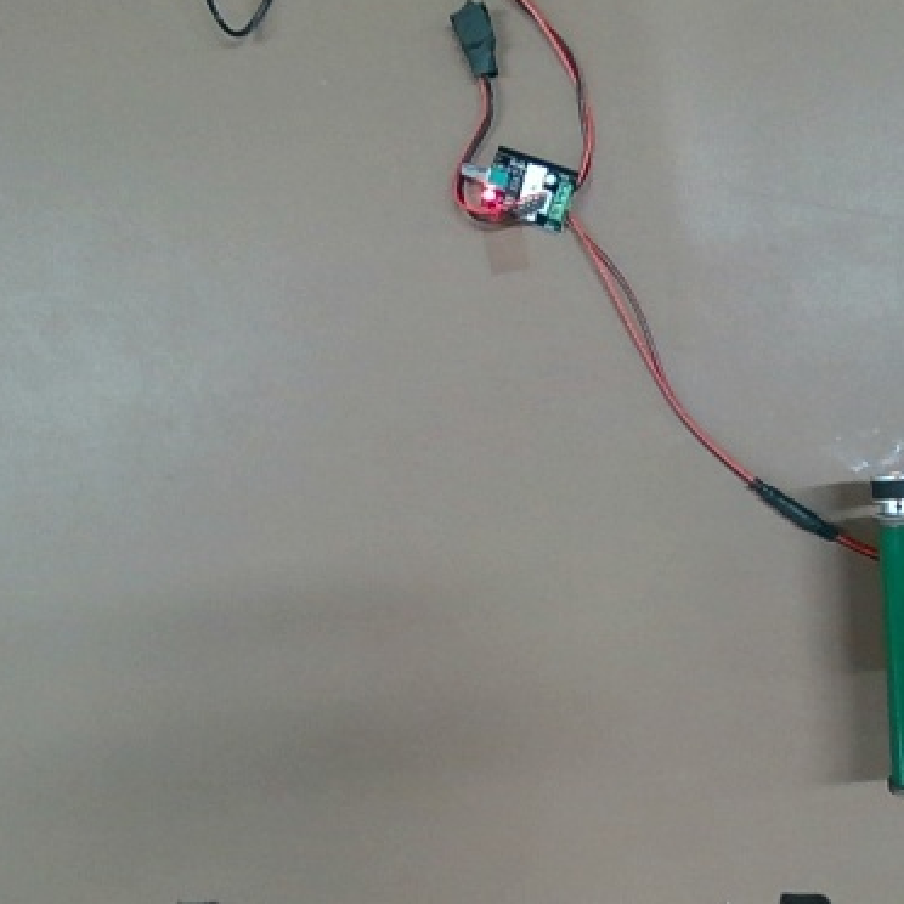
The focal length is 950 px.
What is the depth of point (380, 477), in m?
0.579
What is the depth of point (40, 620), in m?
0.608
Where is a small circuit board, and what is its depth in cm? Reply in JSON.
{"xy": [528, 188], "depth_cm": 53.2}
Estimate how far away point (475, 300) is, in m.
0.557
